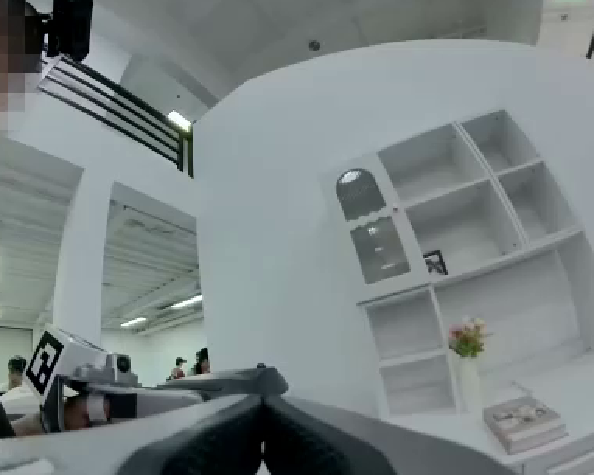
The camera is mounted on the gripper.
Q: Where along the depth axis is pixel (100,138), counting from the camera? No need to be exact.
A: About 130 cm
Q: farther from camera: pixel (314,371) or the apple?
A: Not in this picture
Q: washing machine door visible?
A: No
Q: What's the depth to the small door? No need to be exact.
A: About 98 cm
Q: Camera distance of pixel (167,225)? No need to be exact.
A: About 225 cm
